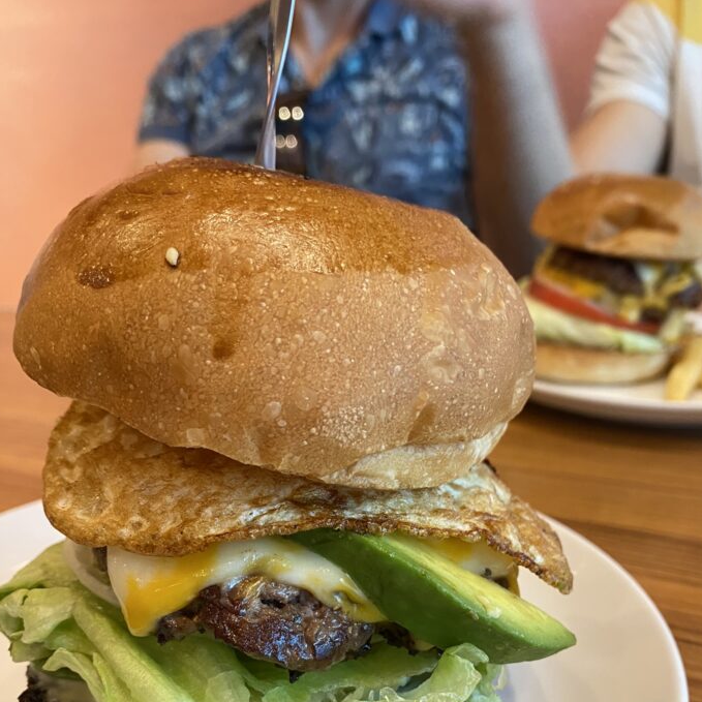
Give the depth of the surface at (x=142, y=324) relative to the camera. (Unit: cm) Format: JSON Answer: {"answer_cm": 24.0}
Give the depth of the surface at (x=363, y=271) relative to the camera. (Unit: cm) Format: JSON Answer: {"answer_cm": 24.3}
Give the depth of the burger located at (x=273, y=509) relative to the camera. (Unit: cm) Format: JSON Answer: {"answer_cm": 25.6}
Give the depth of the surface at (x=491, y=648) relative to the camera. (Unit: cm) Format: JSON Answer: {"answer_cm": 26.3}
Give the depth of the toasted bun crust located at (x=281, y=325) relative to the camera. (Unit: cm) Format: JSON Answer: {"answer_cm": 23.7}
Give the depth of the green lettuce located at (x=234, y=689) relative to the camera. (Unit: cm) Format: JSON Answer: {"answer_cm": 25.9}
